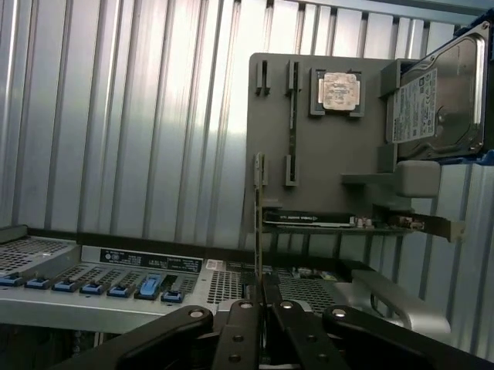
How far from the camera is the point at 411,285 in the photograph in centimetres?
38.8

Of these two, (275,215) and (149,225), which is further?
(149,225)

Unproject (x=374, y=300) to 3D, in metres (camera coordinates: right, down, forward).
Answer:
(0.118, 0.102, 0.277)

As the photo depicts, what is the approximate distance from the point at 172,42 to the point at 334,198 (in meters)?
0.273

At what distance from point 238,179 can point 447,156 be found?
21.4 cm

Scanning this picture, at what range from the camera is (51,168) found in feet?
1.187

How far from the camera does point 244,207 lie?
36.8 centimetres

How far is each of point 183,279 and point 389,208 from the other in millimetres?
244

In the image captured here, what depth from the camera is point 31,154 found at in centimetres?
36.1

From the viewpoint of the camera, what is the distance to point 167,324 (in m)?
0.092

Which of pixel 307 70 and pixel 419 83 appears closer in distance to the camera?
pixel 419 83

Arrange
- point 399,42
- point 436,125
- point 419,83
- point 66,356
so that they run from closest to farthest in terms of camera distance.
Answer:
point 436,125
point 419,83
point 66,356
point 399,42

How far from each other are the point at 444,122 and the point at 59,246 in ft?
1.345

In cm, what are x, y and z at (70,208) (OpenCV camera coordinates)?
(-21.1, 2.4, 36.3)

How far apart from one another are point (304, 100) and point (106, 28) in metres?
0.255

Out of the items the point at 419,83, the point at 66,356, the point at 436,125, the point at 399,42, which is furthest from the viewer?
the point at 399,42

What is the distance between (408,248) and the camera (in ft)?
1.271

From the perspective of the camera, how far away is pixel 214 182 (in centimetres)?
36.9

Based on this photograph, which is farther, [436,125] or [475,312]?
[475,312]

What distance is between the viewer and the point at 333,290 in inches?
11.86

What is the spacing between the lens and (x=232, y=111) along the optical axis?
370 millimetres

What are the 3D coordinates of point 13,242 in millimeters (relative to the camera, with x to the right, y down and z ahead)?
(-257, 59, 332)

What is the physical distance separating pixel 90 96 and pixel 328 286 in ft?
1.142
